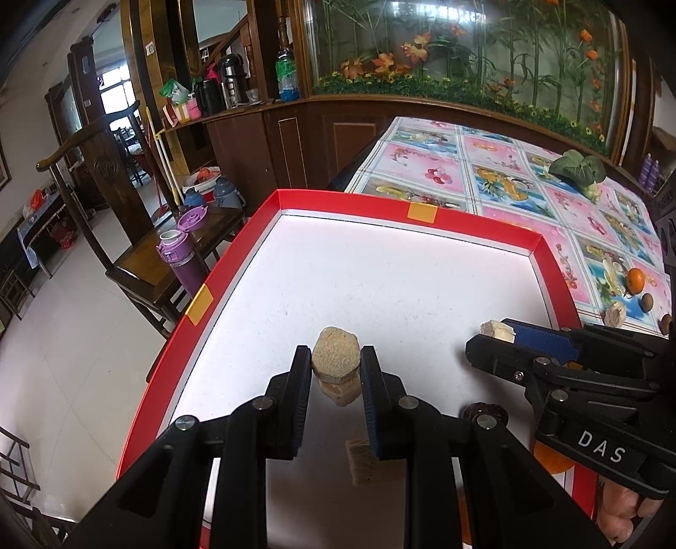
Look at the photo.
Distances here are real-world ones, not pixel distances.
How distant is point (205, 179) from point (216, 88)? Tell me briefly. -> 23.9in
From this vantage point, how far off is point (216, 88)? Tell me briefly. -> Looks like 42.2in.
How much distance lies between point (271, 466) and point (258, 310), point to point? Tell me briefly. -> Roughly 4.0in.
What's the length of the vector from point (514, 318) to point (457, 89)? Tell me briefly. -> Straight line: 51.8in.
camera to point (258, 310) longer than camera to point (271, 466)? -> Yes.
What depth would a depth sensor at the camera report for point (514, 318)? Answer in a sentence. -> It's about 6.3in away.
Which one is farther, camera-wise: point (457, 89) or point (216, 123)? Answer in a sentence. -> My answer is point (216, 123).
